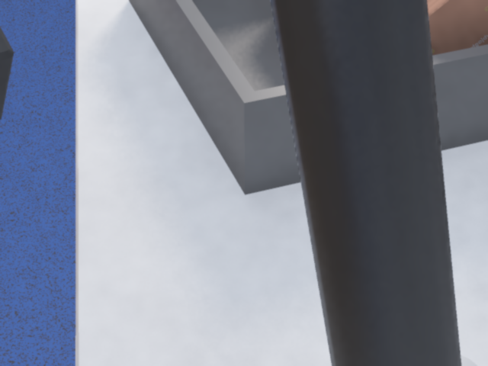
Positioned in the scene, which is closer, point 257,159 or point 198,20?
point 257,159

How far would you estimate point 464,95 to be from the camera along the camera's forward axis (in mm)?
821

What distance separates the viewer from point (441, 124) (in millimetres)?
829

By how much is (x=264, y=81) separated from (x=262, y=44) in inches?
2.23

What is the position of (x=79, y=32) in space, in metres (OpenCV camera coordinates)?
(-0.138, -0.127, 0.985)

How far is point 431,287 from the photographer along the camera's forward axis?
40.8 cm

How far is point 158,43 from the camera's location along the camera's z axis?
3.128 feet

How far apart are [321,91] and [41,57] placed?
246.8 cm

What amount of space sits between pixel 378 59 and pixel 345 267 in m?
0.08

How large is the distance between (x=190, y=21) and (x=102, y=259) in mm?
198

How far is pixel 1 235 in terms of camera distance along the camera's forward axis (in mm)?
2240

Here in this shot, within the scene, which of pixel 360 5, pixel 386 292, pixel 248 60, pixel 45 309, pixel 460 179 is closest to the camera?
pixel 360 5

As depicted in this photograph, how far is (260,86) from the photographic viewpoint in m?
0.91

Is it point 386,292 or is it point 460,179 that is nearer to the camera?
point 386,292

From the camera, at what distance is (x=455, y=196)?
80.1cm

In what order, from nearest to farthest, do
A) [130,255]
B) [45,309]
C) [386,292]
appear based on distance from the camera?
[386,292], [130,255], [45,309]

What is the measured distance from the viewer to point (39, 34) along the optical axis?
2.86 m

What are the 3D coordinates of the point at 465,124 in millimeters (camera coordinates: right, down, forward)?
(158, -42, 837)

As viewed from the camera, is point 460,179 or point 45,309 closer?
point 460,179

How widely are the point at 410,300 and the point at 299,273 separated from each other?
33.3 centimetres

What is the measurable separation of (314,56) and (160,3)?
0.57 m

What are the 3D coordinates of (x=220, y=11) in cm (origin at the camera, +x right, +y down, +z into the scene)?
(-2.0, -14.7, 100.6)

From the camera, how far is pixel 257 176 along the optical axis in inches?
31.41
